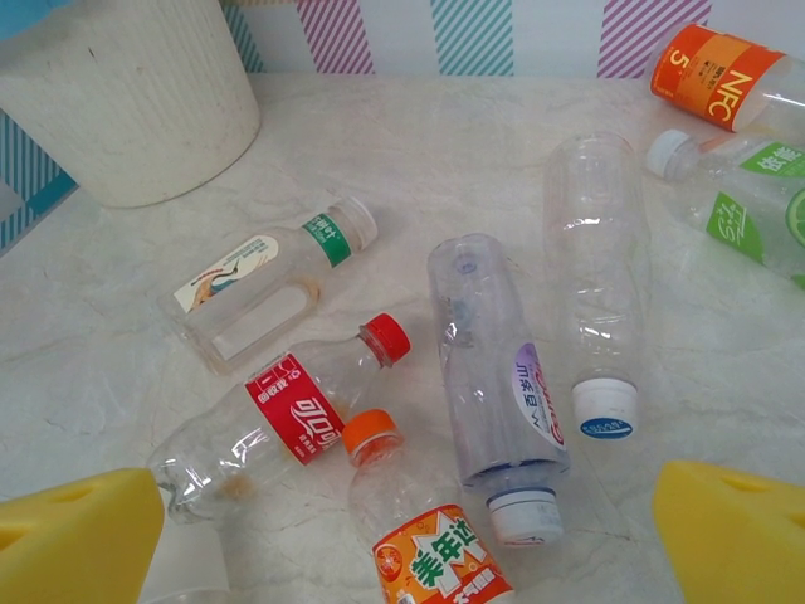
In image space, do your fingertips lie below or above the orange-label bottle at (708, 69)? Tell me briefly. In the photo, the fingertips are below the orange-label bottle at (708, 69).
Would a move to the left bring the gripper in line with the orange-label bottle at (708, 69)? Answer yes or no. no
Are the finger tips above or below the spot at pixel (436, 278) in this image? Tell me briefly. The finger tips appear below the spot at pixel (436, 278) in the image.
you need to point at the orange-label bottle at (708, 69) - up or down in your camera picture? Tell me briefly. Up, in the camera frame.
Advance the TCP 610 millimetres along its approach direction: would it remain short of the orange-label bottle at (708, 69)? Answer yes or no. no
